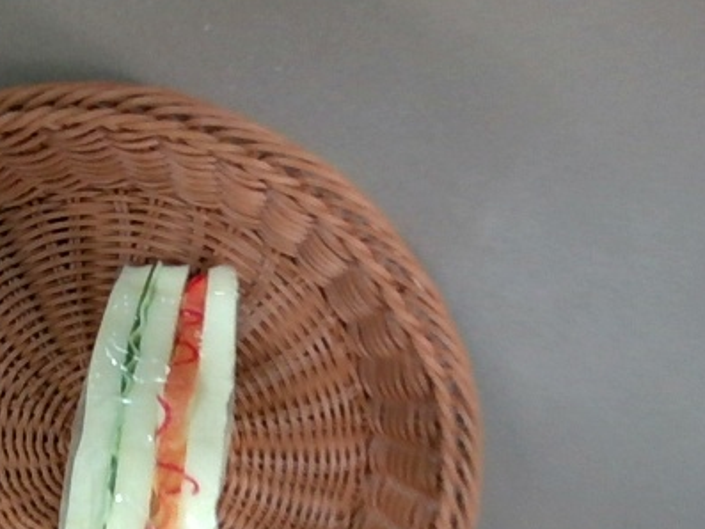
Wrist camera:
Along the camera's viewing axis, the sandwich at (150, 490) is 21 cm out.
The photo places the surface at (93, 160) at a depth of 26 cm.
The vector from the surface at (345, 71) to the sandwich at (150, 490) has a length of 19 cm.
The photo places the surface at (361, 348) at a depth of 29 cm.
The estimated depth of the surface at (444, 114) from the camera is 30 cm.
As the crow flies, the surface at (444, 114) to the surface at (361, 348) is 11 cm.
